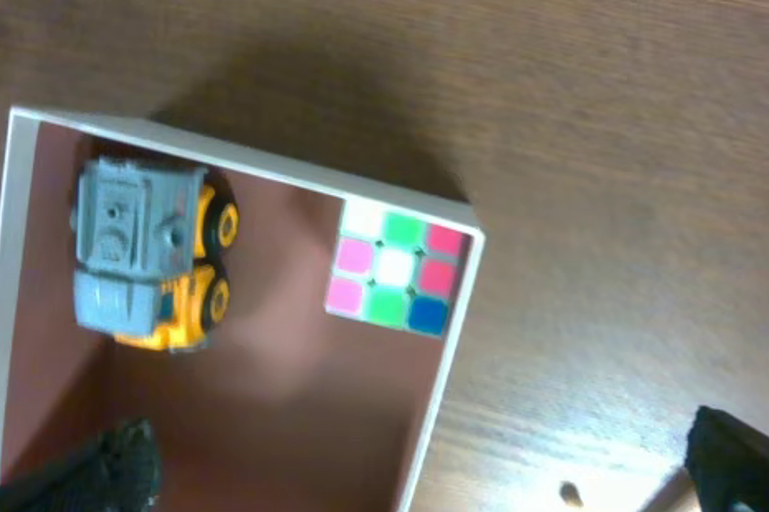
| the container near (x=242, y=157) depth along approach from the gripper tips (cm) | 17 |
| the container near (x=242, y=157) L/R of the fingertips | left |
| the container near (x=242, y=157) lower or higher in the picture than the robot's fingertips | higher |
